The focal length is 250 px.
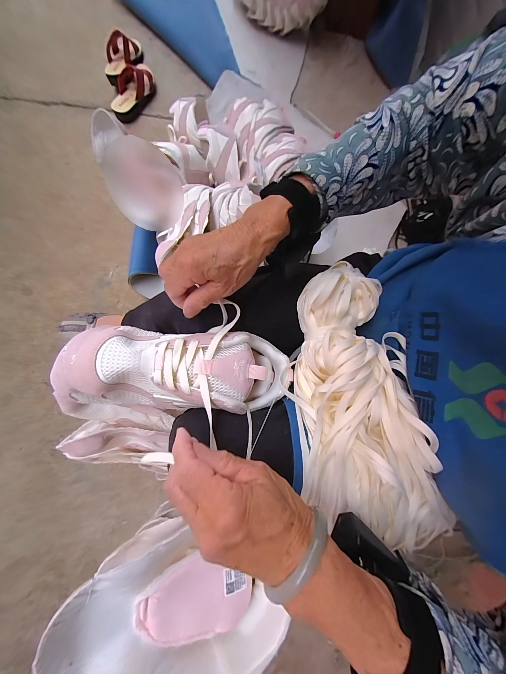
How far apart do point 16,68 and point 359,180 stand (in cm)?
151.0

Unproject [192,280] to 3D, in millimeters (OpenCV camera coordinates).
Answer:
(-60, -56, 245)

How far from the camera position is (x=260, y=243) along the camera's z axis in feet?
0.78

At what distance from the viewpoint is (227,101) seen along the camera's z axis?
0.90m

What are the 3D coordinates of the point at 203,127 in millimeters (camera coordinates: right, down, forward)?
(-112, -474, 556)

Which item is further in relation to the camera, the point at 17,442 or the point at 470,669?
the point at 17,442

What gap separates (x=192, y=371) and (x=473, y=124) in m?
0.33

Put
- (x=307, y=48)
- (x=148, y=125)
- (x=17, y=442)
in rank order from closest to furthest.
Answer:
1. (x=17, y=442)
2. (x=148, y=125)
3. (x=307, y=48)

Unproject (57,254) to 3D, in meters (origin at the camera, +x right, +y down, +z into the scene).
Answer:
(-0.596, -0.252, 0.749)

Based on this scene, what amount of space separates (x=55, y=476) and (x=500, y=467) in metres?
0.83

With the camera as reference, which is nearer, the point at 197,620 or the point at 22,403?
the point at 197,620

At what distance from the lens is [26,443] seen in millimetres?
626

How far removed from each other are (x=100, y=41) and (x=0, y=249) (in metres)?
1.04

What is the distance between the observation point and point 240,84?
0.97 meters

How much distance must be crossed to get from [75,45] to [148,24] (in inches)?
12.57

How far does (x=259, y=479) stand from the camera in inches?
7.11

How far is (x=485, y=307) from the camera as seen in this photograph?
20.3 centimetres

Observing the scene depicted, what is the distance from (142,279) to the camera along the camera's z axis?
0.67m

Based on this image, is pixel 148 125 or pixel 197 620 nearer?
pixel 197 620

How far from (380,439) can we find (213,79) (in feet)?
4.96

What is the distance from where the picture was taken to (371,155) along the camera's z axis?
0.23 meters

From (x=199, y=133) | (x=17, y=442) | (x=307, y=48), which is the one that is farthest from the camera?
(x=307, y=48)

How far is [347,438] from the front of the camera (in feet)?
0.81
